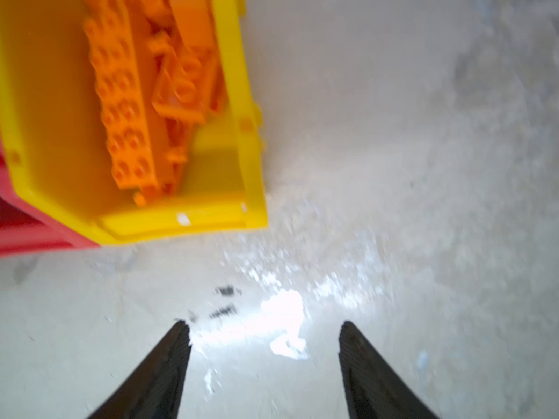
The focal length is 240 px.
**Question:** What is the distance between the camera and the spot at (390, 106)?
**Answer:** 18.1 centimetres.

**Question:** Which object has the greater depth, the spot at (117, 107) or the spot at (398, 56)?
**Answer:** The spot at (398, 56).

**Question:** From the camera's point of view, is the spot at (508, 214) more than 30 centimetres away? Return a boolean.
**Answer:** False

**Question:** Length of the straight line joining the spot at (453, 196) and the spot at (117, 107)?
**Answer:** 24.6 centimetres.

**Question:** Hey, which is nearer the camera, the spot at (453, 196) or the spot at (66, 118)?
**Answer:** The spot at (66, 118).

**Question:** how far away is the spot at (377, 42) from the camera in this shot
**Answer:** 17.5 centimetres.

